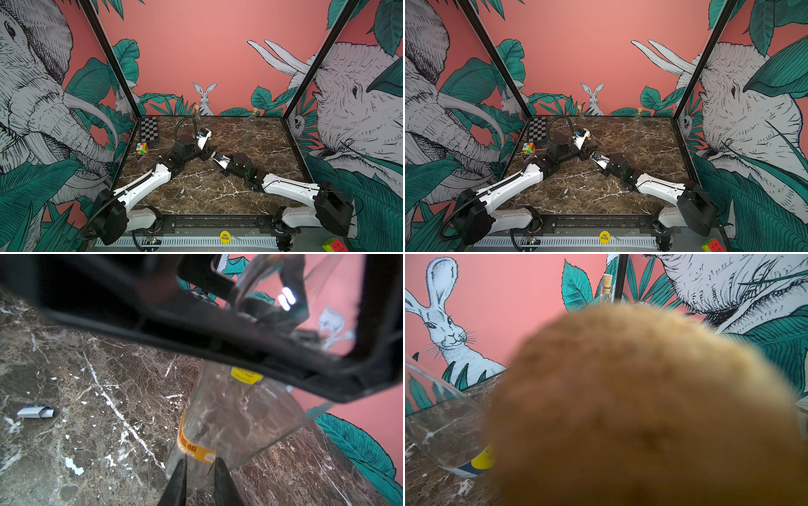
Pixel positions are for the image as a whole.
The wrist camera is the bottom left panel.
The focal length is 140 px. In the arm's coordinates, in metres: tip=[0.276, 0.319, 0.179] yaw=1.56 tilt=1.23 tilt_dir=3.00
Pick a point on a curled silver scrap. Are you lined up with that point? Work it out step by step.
Curled silver scrap: pixel (36, 412)
Where the gripper would land if lowered vertically: (162, 496)
Offset right in the picture: about -0.195 m
Offset up in the picture: about 0.077 m
Picture right, in the arm's axes = (cos(yaw), sin(yaw)) = (cos(1.56), sin(1.56)) = (0.011, 1.000)
Picture up, in the arm's axes = (-sin(yaw), cos(yaw)) = (-1.000, 0.011)
Move = offset right * picture right + offset up * picture up = -0.195 * (0.011, 1.000) + 0.077 * (-1.000, 0.011) = (-0.079, -0.194) m
Goal = tip + move = (0.276, 0.319) + (-0.079, -0.194) = (0.197, 0.125) m
Length of the move = sqrt((-0.079)^2 + (-0.194)^2) = 0.209 m
Lined up (within 0.02 m)? 0.209 >= 0.02, so no
